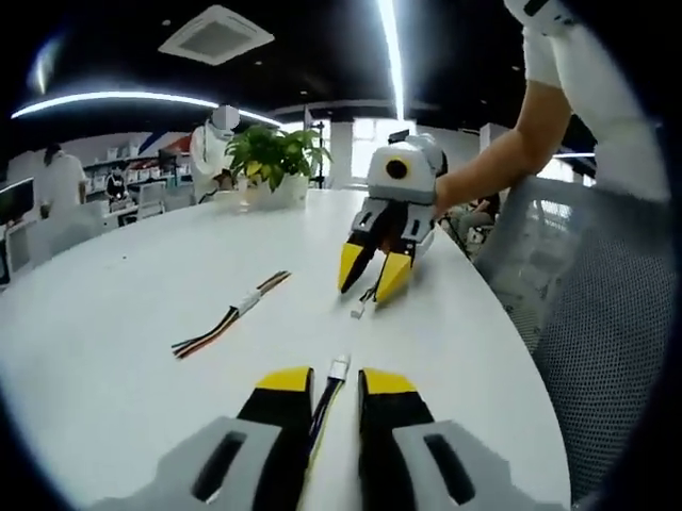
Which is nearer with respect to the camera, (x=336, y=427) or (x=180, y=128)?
(x=336, y=427)

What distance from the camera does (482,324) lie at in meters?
0.171

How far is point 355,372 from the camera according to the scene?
5.13 inches

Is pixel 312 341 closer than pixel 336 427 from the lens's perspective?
No

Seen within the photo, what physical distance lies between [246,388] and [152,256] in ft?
1.153

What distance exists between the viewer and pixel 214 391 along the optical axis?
0.104 metres

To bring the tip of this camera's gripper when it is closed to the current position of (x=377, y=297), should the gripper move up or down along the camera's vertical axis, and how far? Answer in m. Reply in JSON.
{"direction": "up", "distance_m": 0.024}

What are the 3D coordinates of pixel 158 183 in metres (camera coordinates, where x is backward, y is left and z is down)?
(-1.928, 2.160, -0.982)

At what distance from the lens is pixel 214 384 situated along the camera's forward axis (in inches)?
4.26

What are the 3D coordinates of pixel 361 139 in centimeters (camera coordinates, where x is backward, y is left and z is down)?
(-509.3, -60.4, -319.8)

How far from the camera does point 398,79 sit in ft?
8.315

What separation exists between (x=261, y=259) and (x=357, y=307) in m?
0.169

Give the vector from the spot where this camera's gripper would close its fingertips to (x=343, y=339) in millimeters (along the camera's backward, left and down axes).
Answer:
(-36, -7, 4)

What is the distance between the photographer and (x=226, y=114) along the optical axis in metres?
1.248

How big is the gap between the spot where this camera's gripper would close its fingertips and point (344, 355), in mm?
24

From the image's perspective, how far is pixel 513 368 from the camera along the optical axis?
0.381 ft

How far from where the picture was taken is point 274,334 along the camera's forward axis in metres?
0.160

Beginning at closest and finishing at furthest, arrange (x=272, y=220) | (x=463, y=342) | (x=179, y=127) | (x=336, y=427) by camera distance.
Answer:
(x=336, y=427), (x=463, y=342), (x=272, y=220), (x=179, y=127)

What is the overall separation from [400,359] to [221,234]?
43.0 centimetres

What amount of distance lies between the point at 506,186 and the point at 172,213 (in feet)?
3.910

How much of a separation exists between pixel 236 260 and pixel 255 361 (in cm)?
20.0

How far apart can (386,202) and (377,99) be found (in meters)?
5.496

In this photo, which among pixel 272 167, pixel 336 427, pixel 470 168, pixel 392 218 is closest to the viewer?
pixel 336 427

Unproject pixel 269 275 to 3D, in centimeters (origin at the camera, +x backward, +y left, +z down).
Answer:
(-25.7, 8.1, 1.2)

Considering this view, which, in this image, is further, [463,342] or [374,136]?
[374,136]

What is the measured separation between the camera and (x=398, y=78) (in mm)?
2499

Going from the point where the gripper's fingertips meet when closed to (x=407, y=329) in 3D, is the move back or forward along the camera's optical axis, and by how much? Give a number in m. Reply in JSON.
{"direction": "forward", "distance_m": 0.046}
